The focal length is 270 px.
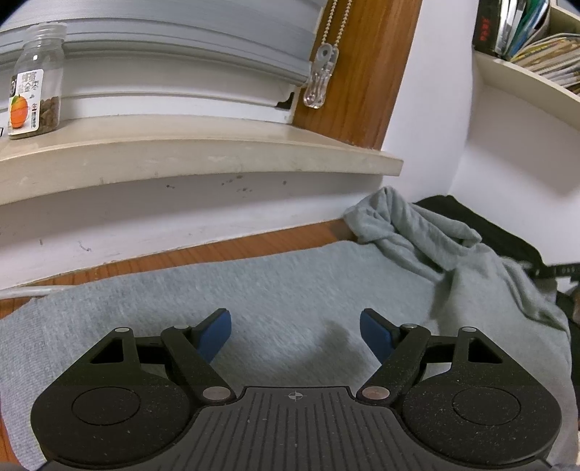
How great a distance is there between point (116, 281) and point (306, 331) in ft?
0.464

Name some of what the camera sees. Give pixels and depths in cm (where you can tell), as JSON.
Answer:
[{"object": "clear jar", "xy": [34, 83]}, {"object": "dark cloth", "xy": [497, 232], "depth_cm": 60.0}, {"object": "shelf", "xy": [522, 75]}, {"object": "wooden table", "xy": [217, 249], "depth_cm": 25.3}, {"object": "grey garment", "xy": [290, 290], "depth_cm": 20.5}, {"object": "pale windowsill", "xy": [203, 152], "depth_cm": 16.7}]

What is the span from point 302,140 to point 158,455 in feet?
0.821

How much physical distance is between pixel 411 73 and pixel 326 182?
248 millimetres

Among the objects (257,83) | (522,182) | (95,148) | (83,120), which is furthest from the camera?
(522,182)

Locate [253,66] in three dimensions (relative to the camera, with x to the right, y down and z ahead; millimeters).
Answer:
(-48, -201, 252)

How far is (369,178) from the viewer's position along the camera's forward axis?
0.405m

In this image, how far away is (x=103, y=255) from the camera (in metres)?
0.184

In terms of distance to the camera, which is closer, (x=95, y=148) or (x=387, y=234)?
(x=95, y=148)

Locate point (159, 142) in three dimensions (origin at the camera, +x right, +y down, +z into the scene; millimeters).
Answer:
(-83, -63, 142)

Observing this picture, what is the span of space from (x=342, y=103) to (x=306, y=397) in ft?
1.091

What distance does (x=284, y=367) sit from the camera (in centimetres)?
14.2

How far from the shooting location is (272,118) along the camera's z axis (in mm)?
339

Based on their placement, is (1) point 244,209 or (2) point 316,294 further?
(1) point 244,209

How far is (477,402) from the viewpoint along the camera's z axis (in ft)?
0.155

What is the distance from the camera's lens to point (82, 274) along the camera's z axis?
0.167 m

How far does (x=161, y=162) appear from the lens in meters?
0.149

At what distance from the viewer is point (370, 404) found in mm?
56
